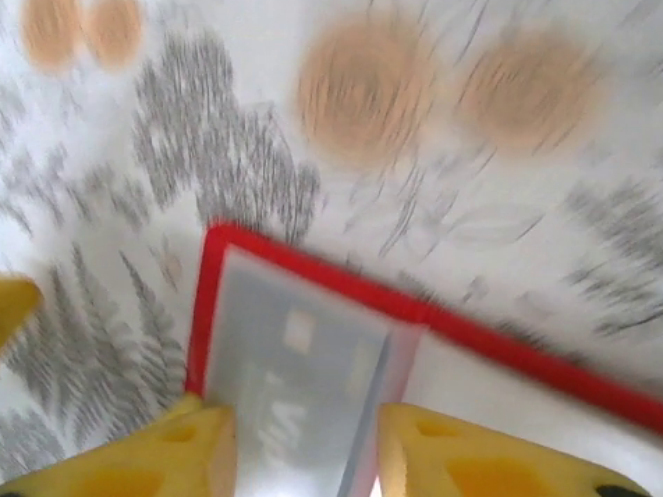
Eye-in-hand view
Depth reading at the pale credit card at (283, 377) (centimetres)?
Around 16.8 cm.
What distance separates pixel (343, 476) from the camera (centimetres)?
About 16.3 cm.
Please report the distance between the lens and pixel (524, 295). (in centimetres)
I'd estimate 13.2 cm.
